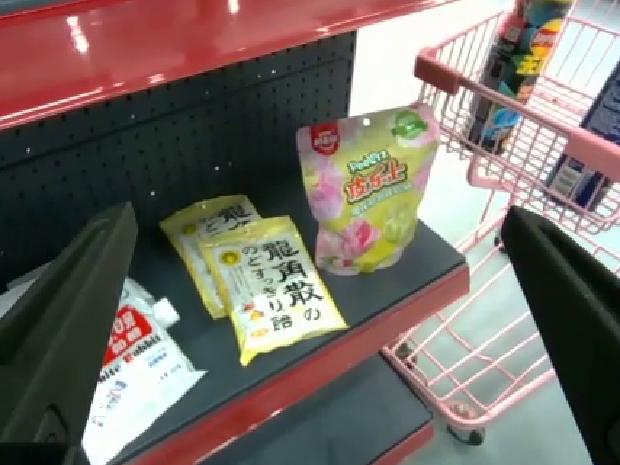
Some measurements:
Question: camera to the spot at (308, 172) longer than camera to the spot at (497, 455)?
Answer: No.

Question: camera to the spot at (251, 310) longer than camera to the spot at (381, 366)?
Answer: No.

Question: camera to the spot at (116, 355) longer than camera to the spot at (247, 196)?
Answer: No.

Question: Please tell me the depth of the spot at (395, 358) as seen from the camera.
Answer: ~96.0 centimetres.

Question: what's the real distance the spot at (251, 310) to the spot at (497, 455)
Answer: ~70.8 centimetres.

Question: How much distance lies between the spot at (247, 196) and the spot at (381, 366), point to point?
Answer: ~47.4 centimetres.

